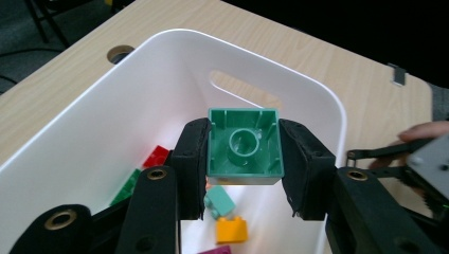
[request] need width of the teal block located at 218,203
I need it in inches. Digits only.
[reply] 1.0
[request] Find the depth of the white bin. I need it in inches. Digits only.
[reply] 7.2
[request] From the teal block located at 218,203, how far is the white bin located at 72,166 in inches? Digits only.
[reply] 5.5
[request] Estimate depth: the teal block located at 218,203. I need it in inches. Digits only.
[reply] 9.6
